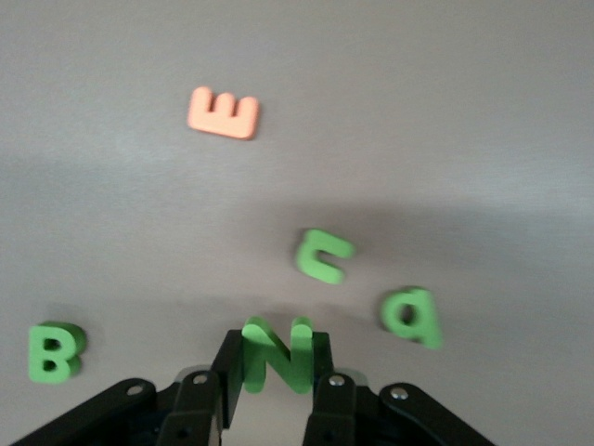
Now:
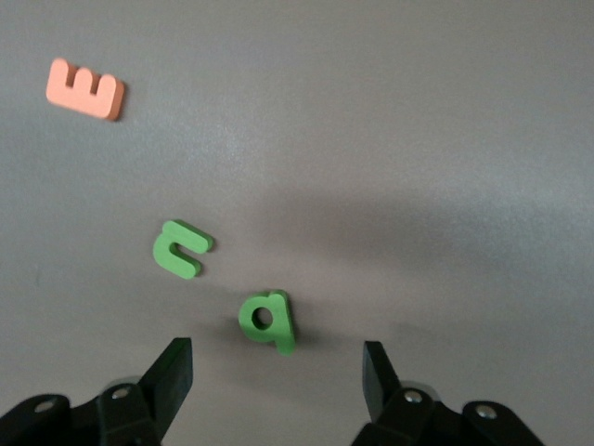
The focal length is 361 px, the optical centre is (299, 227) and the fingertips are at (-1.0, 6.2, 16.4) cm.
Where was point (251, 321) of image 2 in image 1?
[398, 319]
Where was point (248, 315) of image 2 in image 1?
[395, 313]
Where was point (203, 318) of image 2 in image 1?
[353, 322]
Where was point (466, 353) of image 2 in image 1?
out of view
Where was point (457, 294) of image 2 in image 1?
out of view
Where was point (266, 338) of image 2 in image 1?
[413, 333]
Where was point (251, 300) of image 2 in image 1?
[400, 298]
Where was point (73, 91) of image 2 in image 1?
[214, 116]
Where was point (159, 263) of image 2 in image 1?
[305, 271]
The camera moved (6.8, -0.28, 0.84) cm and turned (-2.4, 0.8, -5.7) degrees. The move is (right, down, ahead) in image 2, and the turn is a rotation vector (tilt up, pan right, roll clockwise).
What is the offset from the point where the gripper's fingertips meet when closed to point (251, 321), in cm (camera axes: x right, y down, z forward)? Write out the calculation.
Same point in image 1: (398, 319)
Lens distortion: small
Corrected for the turn = (398, 319) rotated by (2.4, -0.8, 5.7) degrees = (383, 312)
Parallax in x = 383 - 251 = 132 px
Pixels from centre = 383 - 299 = 84 px
Depth = (focal length * move right - pixels from centre * move ahead) / parallax = (361 * 6.8 - 84 * 0.84) / 132 = (2454.8 - 70.56) / 132 = 2384.24 / 132 = 18.1 cm
Right of the camera = (x - centre x) * depth / focal length = (251 - 299) * 18.1 / 361 = -2.4 cm
Down from the camera = (y - centre y) * depth / focal length = (321 - 227) * 18.1 / 361 = 4.7 cm
From the fingertips = (right, down, depth) - fingertips = (-2.4, 4.7, 18.1) - (-1.0, 6.2, 16.4) = (-1.4, -1.5, 1.7) cm
Between the fingers? no
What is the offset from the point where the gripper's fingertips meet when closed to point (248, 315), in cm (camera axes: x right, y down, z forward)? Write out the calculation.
Same point in image 1: (395, 313)
Lens distortion: small
Corrected for the turn = (395, 313) rotated by (2.4, -0.8, 5.7) degrees = (381, 306)
Parallax in x = 381 - 248 = 133 px
Pixels from centre = 381 - 299 = 82 px
Depth = (focal length * move right - pixels from centre * move ahead) / parallax = (361 * 6.8 - 82 * 0.84) / 133 = (2454.8 - 68.88) / 133 = 2385.92 / 133 = 17.9 cm
Right of the camera = (x - centre x) * depth / focal length = (248 - 299) * 17.9 / 361 = -2.5 cm
Down from the camera = (y - centre y) * depth / focal length = (315 - 227) * 17.9 / 361 = 4.4 cm
From the fingertips = (right, down, depth) - fingertips = (-2.5, 4.4, 17.9) - (-1.0, 6.2, 16.4) = (-1.5, -1.8, 1.5) cm
Between the fingers? no
